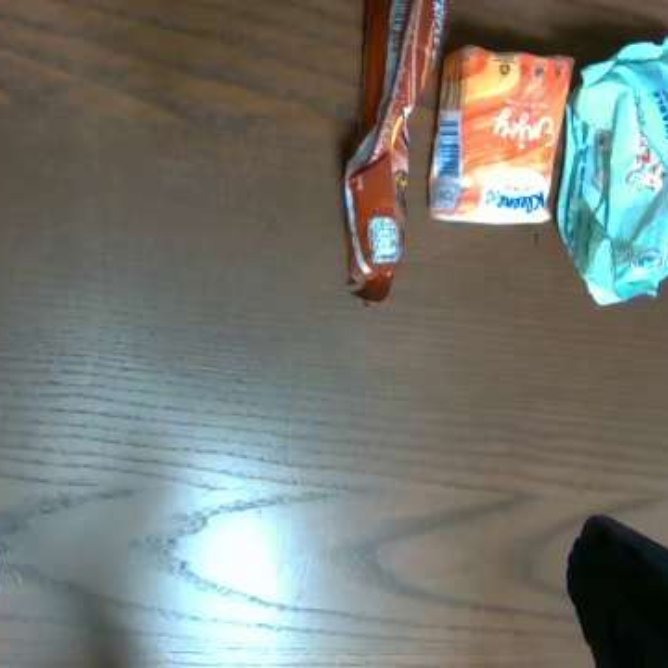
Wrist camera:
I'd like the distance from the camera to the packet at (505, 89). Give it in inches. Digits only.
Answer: 10.1
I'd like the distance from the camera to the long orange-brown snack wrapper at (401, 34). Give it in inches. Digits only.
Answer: 9.7
